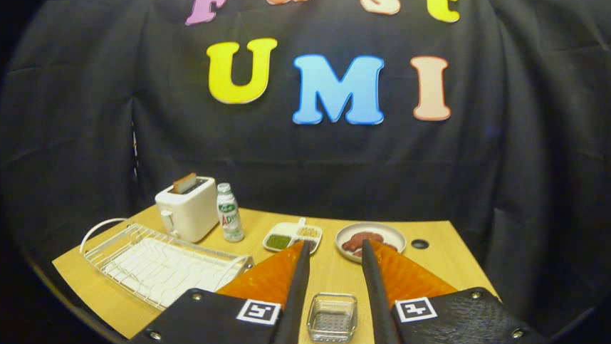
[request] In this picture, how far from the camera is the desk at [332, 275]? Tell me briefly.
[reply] The range from the camera to the desk at [332, 275] is 52.2 centimetres.
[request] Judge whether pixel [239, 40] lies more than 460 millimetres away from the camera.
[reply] yes
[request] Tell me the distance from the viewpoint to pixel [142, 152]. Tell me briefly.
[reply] Seen from the camera, pixel [142, 152] lies at a depth of 99.4 centimetres.
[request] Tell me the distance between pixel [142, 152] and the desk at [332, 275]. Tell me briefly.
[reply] Between pixel [142, 152] and the desk at [332, 275], the distance is 109.6 centimetres.
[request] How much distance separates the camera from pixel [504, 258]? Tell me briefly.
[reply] Pixel [504, 258] appears at a camera distance of 65.3 centimetres.
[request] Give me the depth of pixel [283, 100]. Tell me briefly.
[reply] Along the camera's viewing axis, pixel [283, 100] is 85.4 centimetres out.
